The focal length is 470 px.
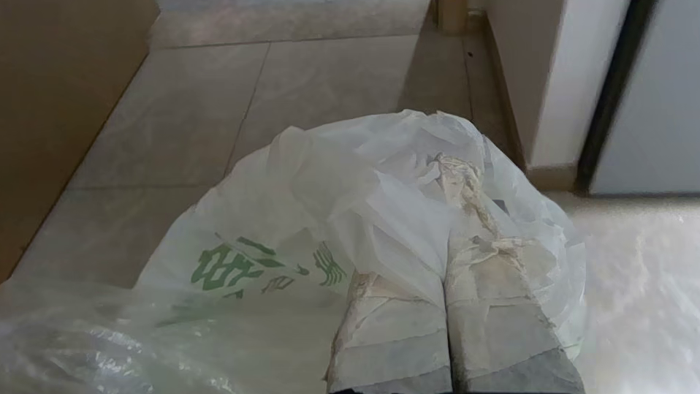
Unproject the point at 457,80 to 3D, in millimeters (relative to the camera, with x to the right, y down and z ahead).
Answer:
(302, -324, 1302)

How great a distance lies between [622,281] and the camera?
0.85m

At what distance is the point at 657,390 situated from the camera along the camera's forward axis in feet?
2.37

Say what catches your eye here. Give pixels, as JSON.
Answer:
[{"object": "trash bag", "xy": [269, 262]}]

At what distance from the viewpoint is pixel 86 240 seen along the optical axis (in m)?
1.10

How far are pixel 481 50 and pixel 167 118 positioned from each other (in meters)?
0.92

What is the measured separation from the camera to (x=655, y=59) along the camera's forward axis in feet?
2.32

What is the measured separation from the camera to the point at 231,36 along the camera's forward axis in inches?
63.41

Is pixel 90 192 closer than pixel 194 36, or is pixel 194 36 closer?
pixel 90 192

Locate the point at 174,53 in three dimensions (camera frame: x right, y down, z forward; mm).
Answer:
(-567, -465, 1583)

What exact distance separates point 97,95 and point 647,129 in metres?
1.35

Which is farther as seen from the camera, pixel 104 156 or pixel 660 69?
pixel 104 156

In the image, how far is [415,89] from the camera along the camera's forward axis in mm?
1300

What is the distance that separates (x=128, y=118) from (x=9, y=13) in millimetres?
367

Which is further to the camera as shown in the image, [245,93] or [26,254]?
[245,93]

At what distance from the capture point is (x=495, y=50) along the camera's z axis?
1264 millimetres

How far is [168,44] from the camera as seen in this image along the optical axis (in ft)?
5.32

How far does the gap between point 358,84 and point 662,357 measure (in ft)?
3.20
